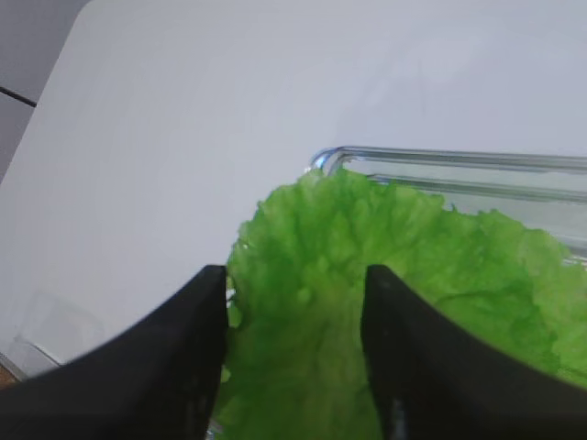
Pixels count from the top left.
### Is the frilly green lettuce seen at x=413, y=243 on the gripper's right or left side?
right

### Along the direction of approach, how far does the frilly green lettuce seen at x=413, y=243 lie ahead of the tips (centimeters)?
~3.8 centimeters

